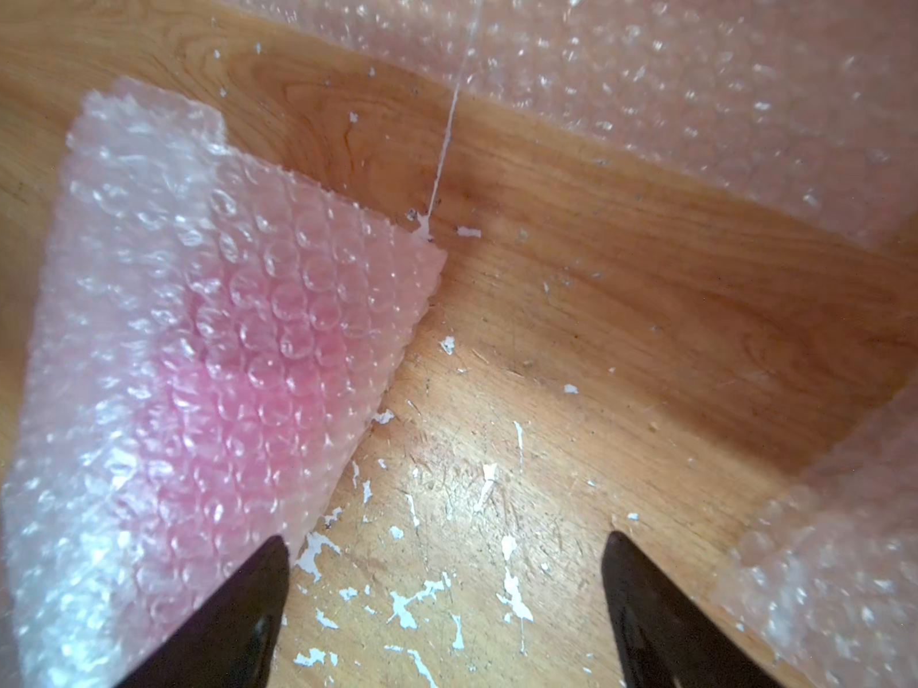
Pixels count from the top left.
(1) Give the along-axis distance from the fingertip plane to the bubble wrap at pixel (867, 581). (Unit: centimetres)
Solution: 1.1
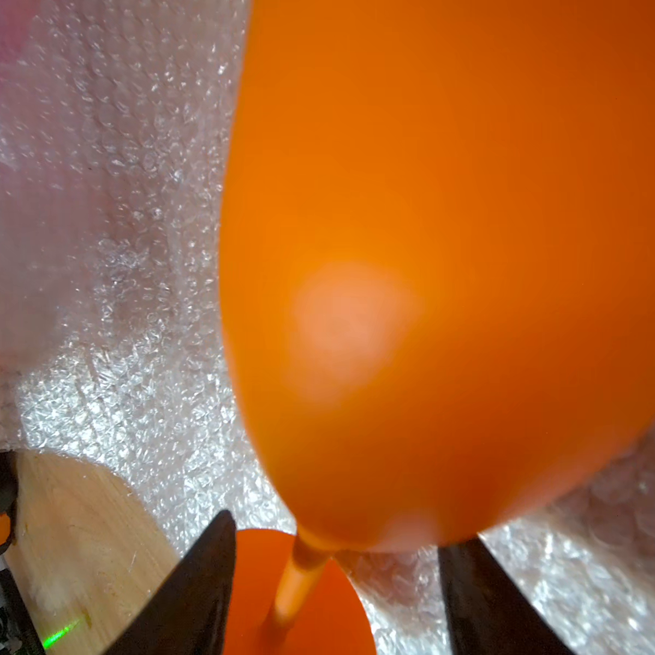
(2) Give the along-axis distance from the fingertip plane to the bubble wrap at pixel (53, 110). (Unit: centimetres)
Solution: 16.5
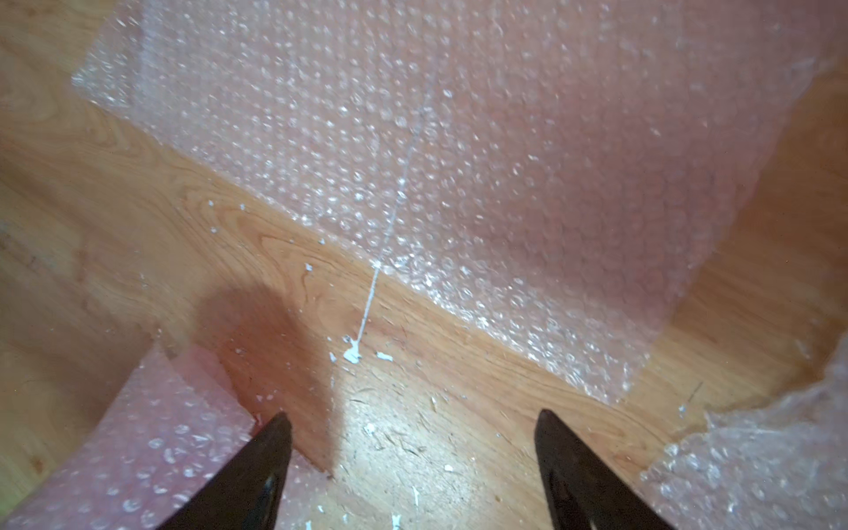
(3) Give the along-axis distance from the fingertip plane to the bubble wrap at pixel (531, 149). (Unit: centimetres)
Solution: 10.3
